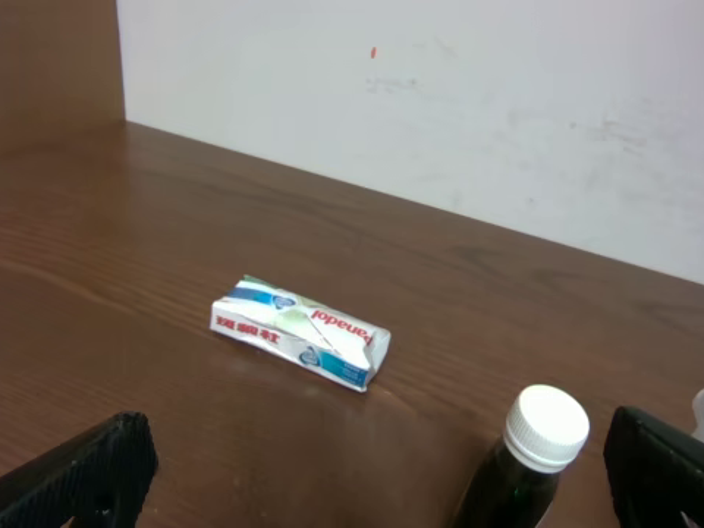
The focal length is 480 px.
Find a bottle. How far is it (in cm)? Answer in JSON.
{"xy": [514, 484], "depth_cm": 19.1}
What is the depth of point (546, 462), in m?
0.182
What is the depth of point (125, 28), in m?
0.617
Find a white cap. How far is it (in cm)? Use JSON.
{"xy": [546, 424], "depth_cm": 18.3}
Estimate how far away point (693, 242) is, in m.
0.544
